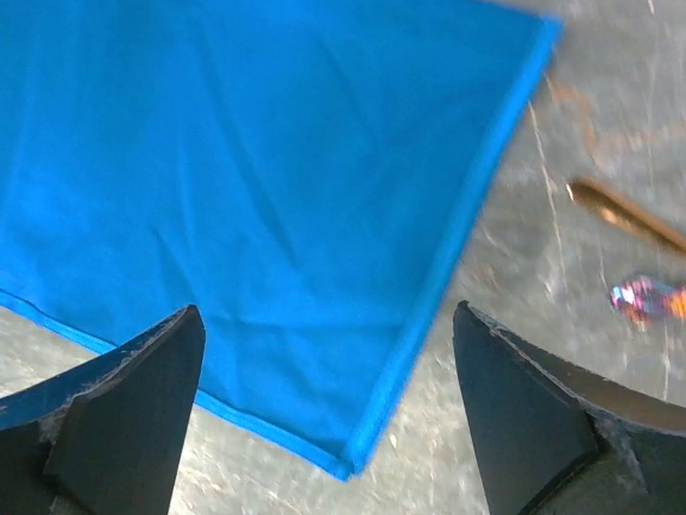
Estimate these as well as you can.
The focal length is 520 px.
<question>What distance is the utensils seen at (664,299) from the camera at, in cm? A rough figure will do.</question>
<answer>22 cm</answer>
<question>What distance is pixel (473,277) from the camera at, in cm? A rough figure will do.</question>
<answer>24 cm</answer>
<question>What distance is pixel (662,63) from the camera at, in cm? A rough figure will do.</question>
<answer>21 cm</answer>
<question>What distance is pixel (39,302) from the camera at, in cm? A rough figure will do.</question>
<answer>30 cm</answer>
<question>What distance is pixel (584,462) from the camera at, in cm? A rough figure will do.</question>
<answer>7 cm</answer>
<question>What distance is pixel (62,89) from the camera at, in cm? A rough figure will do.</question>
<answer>27 cm</answer>
